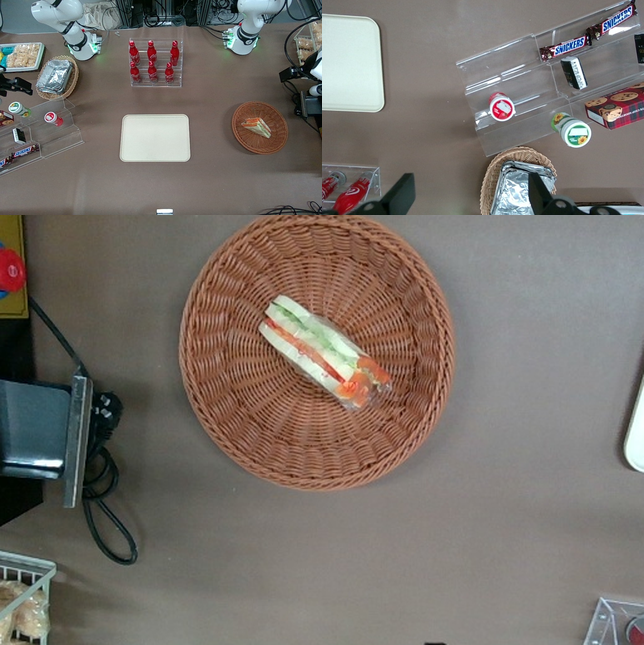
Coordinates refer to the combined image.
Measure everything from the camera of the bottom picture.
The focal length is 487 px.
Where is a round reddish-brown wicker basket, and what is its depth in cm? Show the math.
Position in the image: (237, 425)
Edge pixels: (178, 348), (454, 348)
Size in the image = 454 − 178 = 276 px
Real size ≈ 29.4 cm
Distance from the camera = focal length × real size ÷ size in the image = 487 × 29.4 ÷ 276 = 51.9 cm
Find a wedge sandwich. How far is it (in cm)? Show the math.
Position in the image: (324, 354)
Edge pixels: (266, 306), (370, 392)
Size in the image = √((370 − 266)² + (392 − 306)²) = 135 px
Real size ≈ 14.6 cm
Distance from the camera = focal length × real size ÷ size in the image = 487 × 14.6 ÷ 135 = 52.7 cm
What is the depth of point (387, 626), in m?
0.651
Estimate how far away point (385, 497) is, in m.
0.607
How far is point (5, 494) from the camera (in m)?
0.534
